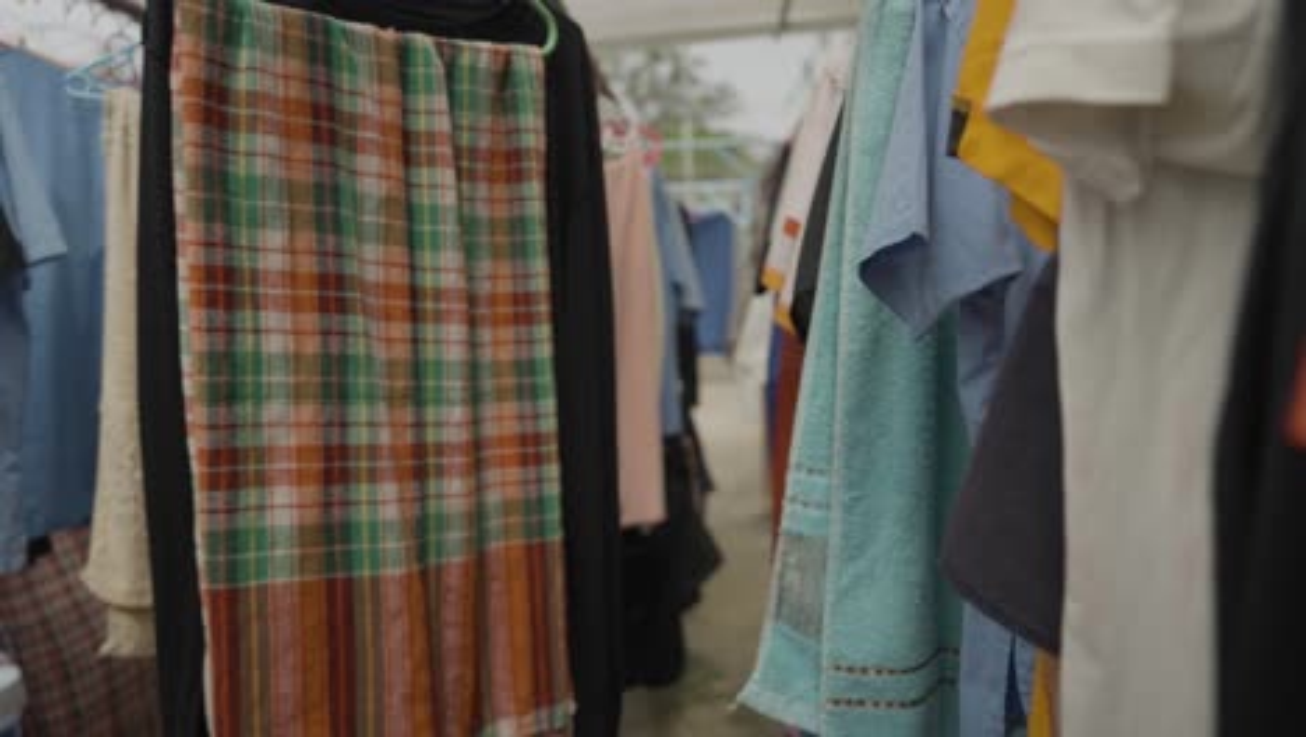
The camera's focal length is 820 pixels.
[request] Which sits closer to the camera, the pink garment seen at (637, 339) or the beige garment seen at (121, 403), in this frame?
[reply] The beige garment
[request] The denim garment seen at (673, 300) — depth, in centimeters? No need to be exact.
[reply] 193 cm
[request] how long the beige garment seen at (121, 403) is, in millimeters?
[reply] 736 mm
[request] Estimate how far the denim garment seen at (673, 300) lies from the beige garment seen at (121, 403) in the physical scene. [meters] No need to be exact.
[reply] 1.15 m
